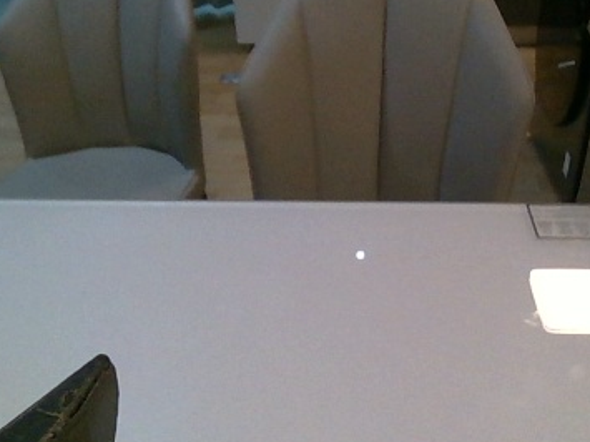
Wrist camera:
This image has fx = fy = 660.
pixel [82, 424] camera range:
87 millimetres
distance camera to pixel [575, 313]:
646 millimetres
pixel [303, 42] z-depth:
1017 millimetres
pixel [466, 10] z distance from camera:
996 millimetres
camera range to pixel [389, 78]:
1039 millimetres
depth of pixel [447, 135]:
1036 millimetres
